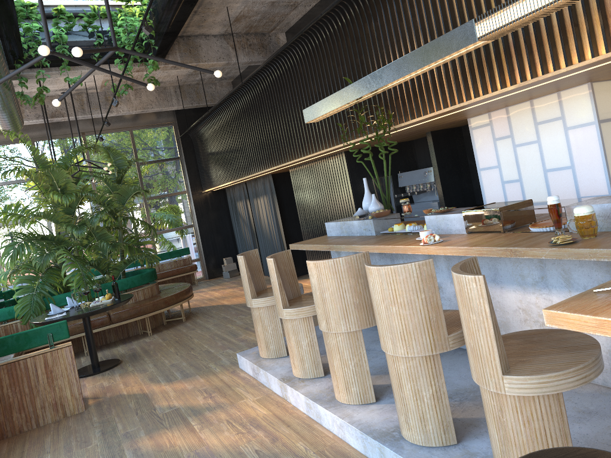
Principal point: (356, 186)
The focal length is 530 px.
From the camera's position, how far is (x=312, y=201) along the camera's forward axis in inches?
340

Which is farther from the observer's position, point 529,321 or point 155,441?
point 155,441

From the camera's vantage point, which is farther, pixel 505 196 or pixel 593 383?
pixel 505 196

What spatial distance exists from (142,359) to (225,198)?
6.71 meters

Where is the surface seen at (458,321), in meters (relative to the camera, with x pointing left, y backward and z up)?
(-0.56, -2.90, -0.74)

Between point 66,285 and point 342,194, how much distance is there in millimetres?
4248

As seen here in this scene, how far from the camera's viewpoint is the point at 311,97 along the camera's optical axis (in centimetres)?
688

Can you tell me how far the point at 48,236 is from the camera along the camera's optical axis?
7910 mm

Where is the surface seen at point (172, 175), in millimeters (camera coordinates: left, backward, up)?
(4306, -12404, 258)

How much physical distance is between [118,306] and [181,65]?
335cm

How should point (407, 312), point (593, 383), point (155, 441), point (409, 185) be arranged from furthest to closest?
point (409, 185)
point (155, 441)
point (593, 383)
point (407, 312)

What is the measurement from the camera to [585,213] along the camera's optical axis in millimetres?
2727

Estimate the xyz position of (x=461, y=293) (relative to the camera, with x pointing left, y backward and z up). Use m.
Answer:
(-0.44, -2.21, -0.44)

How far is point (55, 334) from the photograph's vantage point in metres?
4.81

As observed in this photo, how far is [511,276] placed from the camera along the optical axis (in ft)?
11.6

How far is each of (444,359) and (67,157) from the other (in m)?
7.44

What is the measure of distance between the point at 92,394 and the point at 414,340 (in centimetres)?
413

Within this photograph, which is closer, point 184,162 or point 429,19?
point 429,19

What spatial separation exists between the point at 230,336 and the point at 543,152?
426cm

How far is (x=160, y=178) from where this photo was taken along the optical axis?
1227cm

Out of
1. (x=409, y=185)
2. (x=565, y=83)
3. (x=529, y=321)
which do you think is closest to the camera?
(x=529, y=321)

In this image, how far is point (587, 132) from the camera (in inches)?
185

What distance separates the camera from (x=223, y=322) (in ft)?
24.4
